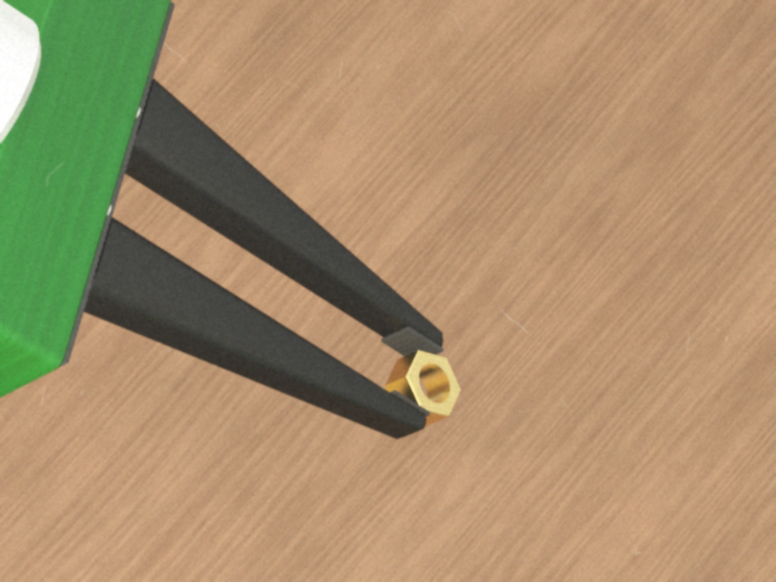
Input: How far is the nut at (433, 378) away from pixel (80, 173)? No need to be exact.
Output: 146 millimeters
Input: depth check: pixel (580, 342) beyond pixel (100, 204)? Write 1 for yes and 0 for no.
Output: 1
Input: What's the depth to the nut at (433, 378)? No need to be exact.
Output: 823 millimeters
Input: How much distance separates the camera from pixel (148, 344)? No need to be exact.
Output: 1010 millimeters
Input: Pick the farther one: pixel (295, 468) or pixel (65, 20).
Output: pixel (295, 468)
Input: Can you tell how far pixel (80, 173) is from the camera? No need to be exact.
Output: 731 millimeters
Input: Find the distance between pixel (224, 164) and the camera. No need to be exact.
Output: 780 millimeters
